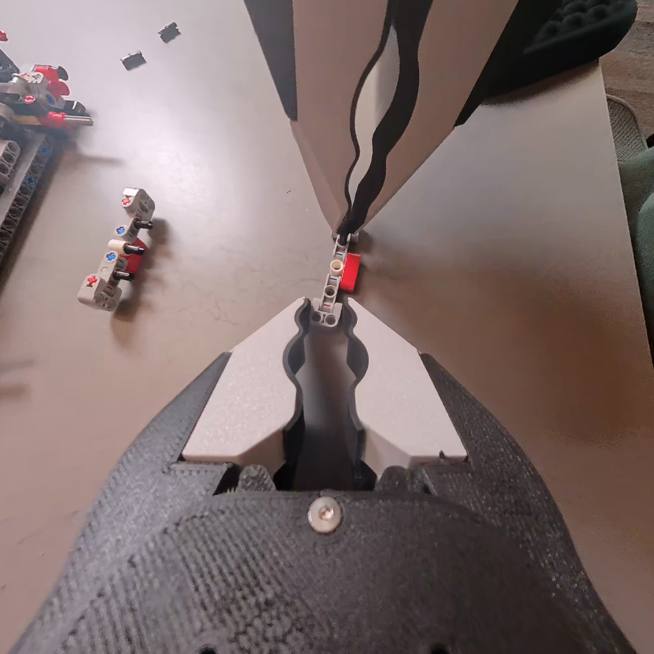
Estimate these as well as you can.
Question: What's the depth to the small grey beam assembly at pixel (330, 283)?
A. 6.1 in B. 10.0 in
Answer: A. 6.1 in

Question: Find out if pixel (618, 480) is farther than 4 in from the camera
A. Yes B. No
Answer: A. Yes

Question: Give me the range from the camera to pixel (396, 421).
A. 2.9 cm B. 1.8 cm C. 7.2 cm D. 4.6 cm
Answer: C. 7.2 cm

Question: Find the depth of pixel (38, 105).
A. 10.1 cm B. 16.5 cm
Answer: B. 16.5 cm

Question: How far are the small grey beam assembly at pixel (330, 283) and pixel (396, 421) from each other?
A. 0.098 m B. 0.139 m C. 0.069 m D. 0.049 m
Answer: A. 0.098 m

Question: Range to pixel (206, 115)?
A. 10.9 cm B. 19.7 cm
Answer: B. 19.7 cm

